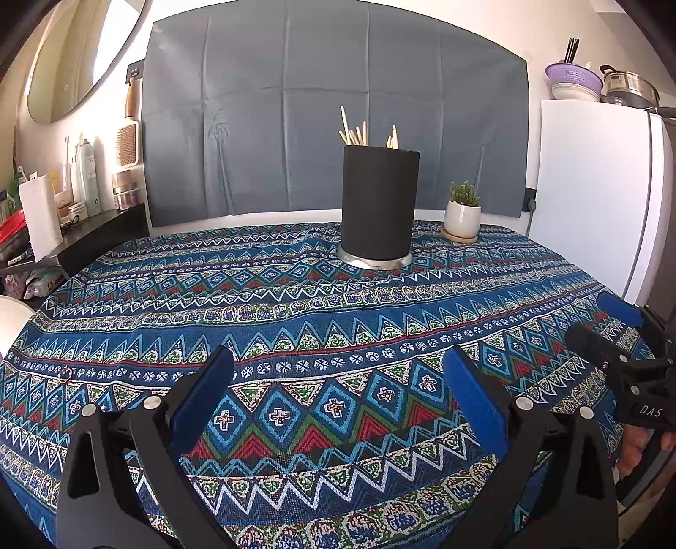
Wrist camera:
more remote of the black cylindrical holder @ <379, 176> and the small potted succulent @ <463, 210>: small potted succulent
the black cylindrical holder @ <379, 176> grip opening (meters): 0.101
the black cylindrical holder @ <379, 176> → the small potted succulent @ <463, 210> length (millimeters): 247
